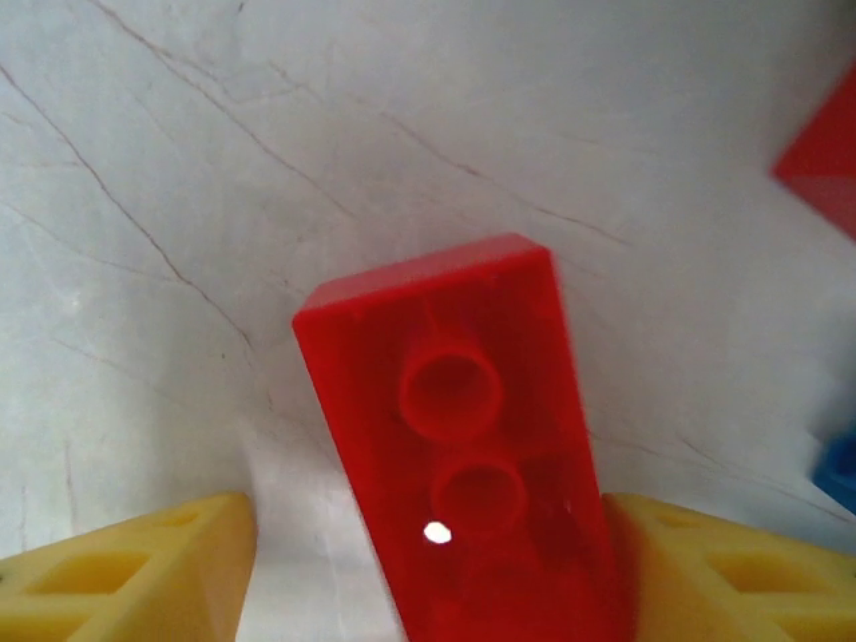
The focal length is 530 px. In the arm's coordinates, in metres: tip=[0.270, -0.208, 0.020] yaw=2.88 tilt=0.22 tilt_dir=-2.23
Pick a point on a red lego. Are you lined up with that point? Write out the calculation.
Red lego: pixel (450, 428)
Going straight down, the gripper lands at: (424, 521)
Gap right in the picture ~ 0.001 m
Gap up in the picture ~ 0.026 m
Picture right, in the arm's axes = (cos(yaw), sin(yaw)) = (cos(2.88), sin(2.88)) = (-0.966, 0.259)
Picture up, in the arm's axes = (-sin(yaw), cos(yaw)) = (-0.259, -0.966)
Move = gap right * picture right + gap up * picture up = 0.001 * (-0.966, 0.259) + 0.026 * (-0.259, -0.966) = (-0.008, -0.025) m
New position = tip + move = (0.270, -0.208) + (-0.008, -0.025) = (0.262, -0.233) m
Distance to move = sqrt((-0.008)**2 + (-0.025)**2) = 0.026 m
Lined up (within 0.02 m)? 0.026 >= 0.02, so no
